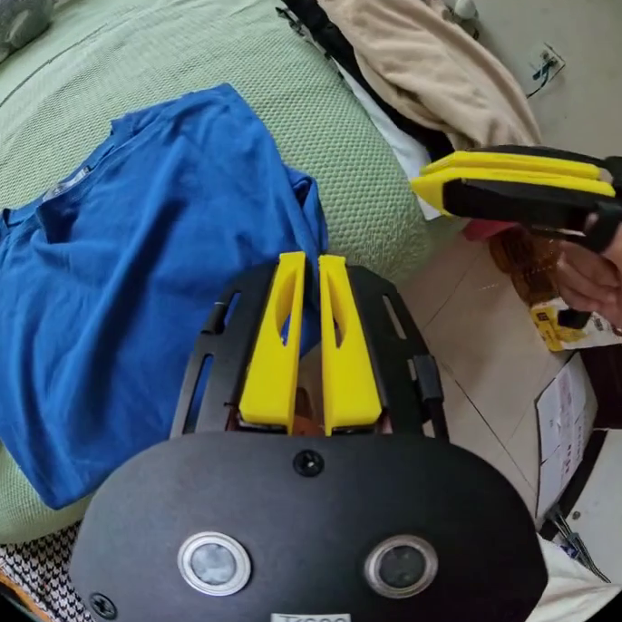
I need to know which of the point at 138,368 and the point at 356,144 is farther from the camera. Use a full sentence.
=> Measured from the camera, the farther of the point at 138,368 and the point at 356,144 is the point at 356,144.
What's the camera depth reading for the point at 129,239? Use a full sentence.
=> Measured from the camera, the point at 129,239 is 22.6 cm away.
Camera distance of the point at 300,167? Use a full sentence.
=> The z-distance from the camera to the point at 300,167 is 26.6 cm.
